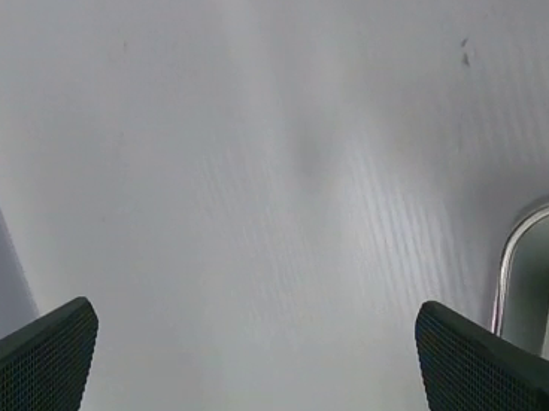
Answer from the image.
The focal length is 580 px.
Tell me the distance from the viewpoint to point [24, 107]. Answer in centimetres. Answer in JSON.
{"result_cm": 33.9}
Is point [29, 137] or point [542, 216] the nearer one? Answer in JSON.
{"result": "point [542, 216]"}
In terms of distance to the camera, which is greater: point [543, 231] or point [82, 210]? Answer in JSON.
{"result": "point [82, 210]"}
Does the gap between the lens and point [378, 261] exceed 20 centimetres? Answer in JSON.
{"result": true}
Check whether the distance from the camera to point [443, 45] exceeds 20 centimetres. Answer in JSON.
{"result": true}
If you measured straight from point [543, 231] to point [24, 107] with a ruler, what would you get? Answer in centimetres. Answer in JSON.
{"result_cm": 28.9}
